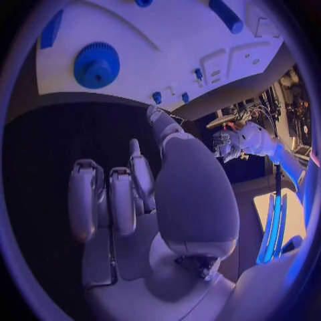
Between point (196, 104) and point (145, 87), which is at greater depth? Use a full sentence.
Answer: Measured from the camera, the farther of point (196, 104) and point (145, 87) is point (196, 104).
Which is farther away in this picture, point (159, 94) or point (189, 108)? Use a full sentence.
Answer: Out of point (159, 94) and point (189, 108), the one further from the camera is point (189, 108).
quick check: point (140, 76) or point (104, 77) closer to cam? Use a full sentence.
Answer: Measured from the camera, the closer of point (140, 76) and point (104, 77) is point (104, 77).
Compute the depth of point (148, 65) in camera coordinates. Give it in m. Use a full sentence.
Answer: The estimated depth of point (148, 65) from the camera is 0.115 m.
Distance, point (104, 77) to point (148, 65)? Give it in m. Use a full sentence.
Answer: The distance from point (104, 77) to point (148, 65) is 0.072 m.
